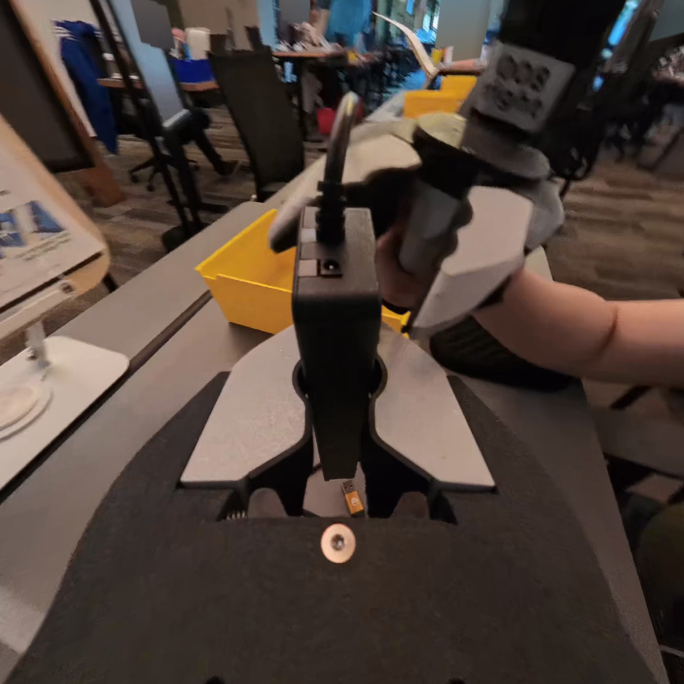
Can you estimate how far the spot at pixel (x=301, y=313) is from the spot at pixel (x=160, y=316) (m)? Straight line: 0.500 m.
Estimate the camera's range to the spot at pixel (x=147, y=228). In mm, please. Roughly 2190 mm.
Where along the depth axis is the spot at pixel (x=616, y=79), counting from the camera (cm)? Approximately 126.6 cm.
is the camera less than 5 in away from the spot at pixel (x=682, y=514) No
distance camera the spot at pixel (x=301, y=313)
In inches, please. About 2.6 in.
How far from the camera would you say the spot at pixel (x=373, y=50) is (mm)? 4790 mm, roughly.
